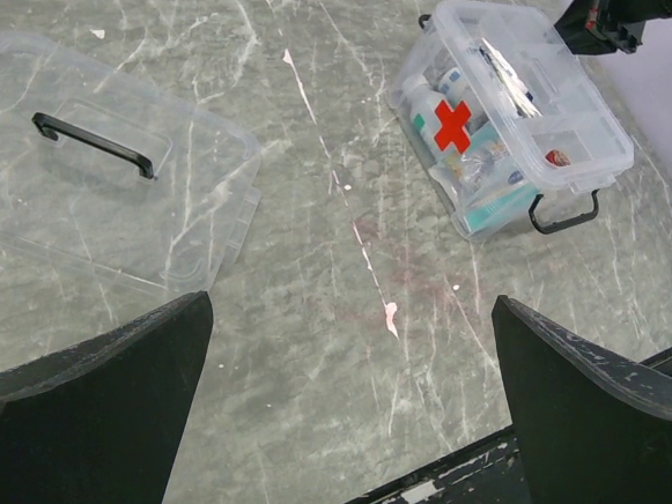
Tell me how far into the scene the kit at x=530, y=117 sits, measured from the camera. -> 44.3 centimeters from the camera.
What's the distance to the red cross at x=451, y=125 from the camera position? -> Depth: 49.2 centimeters.
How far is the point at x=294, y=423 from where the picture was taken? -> About 36.5 centimeters from the camera.
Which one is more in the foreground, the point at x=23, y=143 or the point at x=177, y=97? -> Pretty sure it's the point at x=23, y=143.
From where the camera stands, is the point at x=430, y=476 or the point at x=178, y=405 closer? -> The point at x=178, y=405, it seems.
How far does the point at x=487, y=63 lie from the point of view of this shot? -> Depth: 45.4 centimeters.
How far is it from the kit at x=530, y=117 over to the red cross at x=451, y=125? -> Estimated: 7.9 centimeters.
